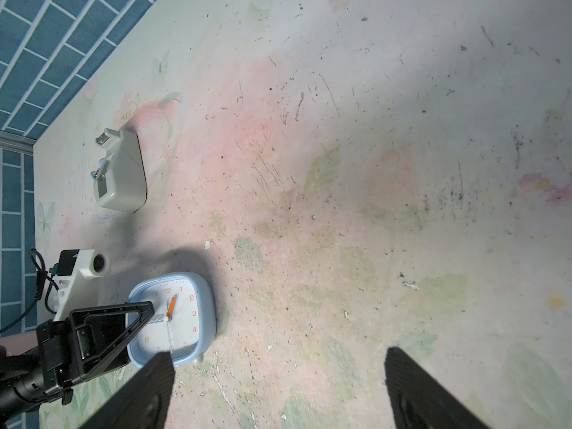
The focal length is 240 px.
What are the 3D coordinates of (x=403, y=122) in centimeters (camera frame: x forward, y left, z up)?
(22.1, -10.2, 7.5)

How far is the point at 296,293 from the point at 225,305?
0.095m

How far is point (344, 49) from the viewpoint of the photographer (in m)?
0.252

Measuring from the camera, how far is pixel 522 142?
0.608 ft

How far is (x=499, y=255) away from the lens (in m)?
0.183

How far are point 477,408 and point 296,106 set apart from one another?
287 millimetres

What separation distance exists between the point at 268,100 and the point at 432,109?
0.167m

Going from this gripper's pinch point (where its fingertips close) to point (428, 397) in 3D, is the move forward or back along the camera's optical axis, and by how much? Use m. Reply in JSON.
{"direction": "back", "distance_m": 0.024}

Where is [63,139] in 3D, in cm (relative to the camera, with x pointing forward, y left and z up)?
(53.0, 51.3, 16.0)

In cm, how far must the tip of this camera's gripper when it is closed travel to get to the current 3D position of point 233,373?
21.8

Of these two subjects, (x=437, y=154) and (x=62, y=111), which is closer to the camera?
(x=437, y=154)

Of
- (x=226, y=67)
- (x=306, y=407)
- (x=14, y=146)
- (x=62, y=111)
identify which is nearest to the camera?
(x=306, y=407)

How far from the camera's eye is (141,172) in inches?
14.71

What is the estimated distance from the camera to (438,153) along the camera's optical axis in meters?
0.207

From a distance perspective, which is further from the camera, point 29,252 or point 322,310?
point 29,252

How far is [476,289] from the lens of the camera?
0.186 m

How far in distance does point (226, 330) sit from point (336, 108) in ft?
0.851

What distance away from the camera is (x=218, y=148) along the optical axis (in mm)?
314

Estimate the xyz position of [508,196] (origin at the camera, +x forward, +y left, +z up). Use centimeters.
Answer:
(18.5, -16.0, 1.2)

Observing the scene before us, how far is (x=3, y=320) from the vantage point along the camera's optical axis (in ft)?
1.689

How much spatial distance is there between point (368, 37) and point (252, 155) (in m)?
0.157

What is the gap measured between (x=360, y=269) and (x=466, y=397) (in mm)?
110

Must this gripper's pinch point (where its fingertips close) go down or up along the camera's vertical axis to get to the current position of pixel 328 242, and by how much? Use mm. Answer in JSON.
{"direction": "up", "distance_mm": 28}

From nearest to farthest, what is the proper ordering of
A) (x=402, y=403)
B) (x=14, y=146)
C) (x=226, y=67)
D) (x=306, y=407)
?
(x=402, y=403)
(x=306, y=407)
(x=226, y=67)
(x=14, y=146)

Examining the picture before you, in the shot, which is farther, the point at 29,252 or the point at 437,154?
the point at 29,252

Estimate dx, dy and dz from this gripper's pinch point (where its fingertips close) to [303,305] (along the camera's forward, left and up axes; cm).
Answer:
(14.8, -2.2, -3.2)

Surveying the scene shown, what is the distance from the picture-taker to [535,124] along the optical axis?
183 mm
